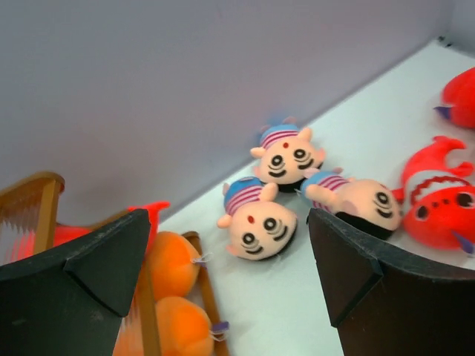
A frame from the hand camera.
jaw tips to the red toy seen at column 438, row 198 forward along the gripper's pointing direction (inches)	6.0
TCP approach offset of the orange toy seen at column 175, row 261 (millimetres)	117
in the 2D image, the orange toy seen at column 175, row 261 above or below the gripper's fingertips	below
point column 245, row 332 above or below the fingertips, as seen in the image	below
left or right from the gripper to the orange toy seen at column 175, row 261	left
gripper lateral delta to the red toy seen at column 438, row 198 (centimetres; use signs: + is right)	+28.3
